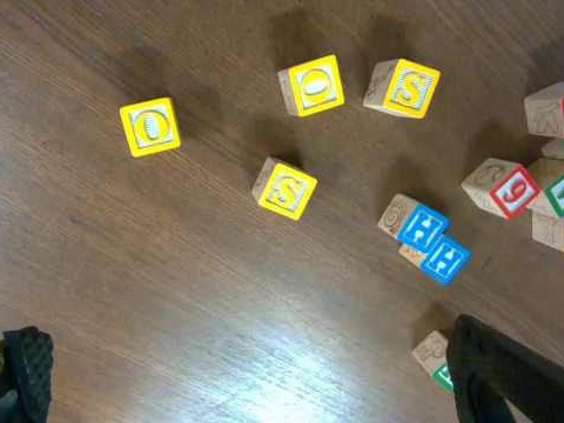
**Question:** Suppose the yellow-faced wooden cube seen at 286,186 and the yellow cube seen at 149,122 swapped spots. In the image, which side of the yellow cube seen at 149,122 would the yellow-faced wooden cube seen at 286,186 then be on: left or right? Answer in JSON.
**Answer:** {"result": "left"}

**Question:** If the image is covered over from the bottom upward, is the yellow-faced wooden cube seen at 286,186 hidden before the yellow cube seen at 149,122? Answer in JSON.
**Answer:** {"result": "yes"}

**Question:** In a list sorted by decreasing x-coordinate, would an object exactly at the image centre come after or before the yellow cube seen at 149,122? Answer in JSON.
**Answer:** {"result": "before"}

